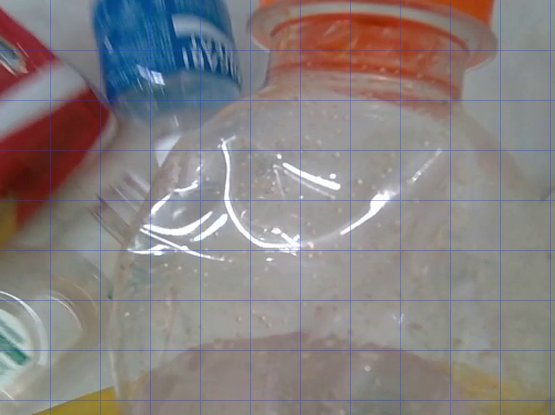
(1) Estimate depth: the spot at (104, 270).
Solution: Around 230 mm.
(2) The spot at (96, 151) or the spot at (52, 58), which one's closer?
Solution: The spot at (52, 58).
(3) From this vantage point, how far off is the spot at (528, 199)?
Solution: Around 255 mm.
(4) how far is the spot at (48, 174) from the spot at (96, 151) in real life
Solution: Around 30 mm.
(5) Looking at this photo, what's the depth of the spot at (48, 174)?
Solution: Around 201 mm.
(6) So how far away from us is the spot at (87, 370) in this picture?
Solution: Around 221 mm.
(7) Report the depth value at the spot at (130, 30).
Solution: Around 185 mm.
